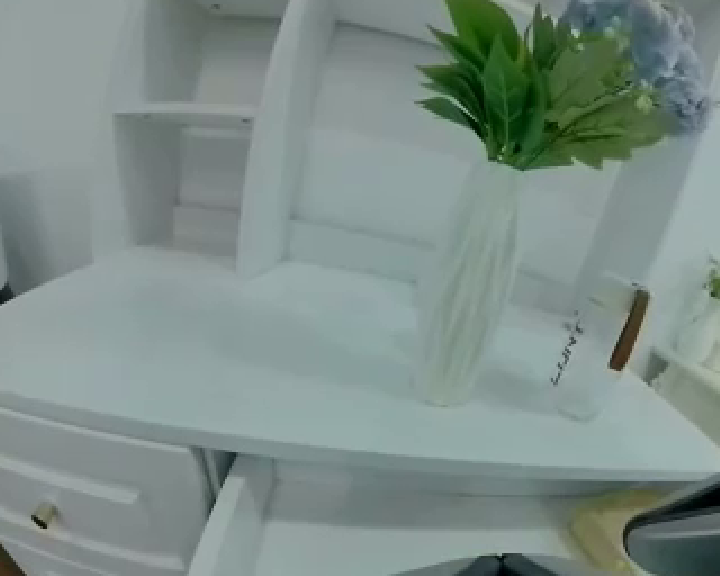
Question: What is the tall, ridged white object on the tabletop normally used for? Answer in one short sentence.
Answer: It is a vase, normally used for holding flowers.

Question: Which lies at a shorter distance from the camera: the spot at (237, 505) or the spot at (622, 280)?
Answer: the spot at (237, 505)

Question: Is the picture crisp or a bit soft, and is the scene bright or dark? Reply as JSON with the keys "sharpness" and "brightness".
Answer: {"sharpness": "a bit soft", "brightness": "bright"}

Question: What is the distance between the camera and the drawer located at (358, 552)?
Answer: ~25.7 centimetres

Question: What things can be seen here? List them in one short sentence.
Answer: There is a white desk with shelves and drawers, a white vase with blue flowers and green leaves, a clear container with dark lettering and a brown strip, and a yellowish object in the open drawer.

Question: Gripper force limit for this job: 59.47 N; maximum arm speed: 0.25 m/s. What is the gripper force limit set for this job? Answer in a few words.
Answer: 59.47 N

